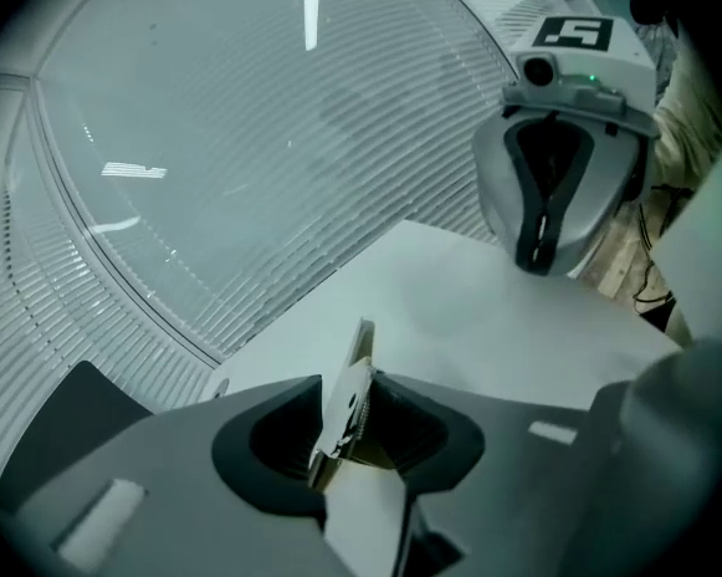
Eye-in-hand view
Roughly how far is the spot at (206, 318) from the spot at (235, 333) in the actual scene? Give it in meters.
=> I get 0.088 meters.
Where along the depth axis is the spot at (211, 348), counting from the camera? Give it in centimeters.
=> It's 42.7 centimeters away.
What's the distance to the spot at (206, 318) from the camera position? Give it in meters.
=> Looks like 0.406 meters.
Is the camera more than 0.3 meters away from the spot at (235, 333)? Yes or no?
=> Yes
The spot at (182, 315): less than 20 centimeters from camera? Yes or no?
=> No
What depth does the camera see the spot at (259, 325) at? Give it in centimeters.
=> I'd say 43.1 centimeters.
